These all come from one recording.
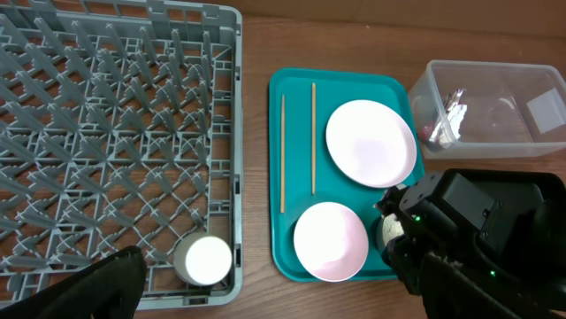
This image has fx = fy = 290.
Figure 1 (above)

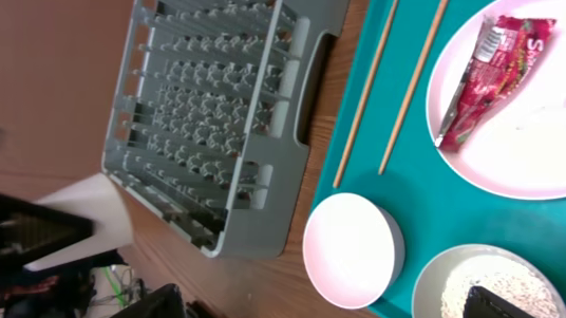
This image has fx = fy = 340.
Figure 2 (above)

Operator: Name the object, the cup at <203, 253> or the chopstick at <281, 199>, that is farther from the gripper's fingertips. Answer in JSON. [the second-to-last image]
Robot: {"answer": "chopstick"}
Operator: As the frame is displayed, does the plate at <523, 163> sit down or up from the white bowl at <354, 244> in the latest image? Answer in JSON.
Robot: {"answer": "up"}
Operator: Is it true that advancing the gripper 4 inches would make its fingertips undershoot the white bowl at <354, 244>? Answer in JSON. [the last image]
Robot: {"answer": true}
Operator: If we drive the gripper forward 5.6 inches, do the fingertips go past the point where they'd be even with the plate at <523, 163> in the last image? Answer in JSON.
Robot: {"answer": false}
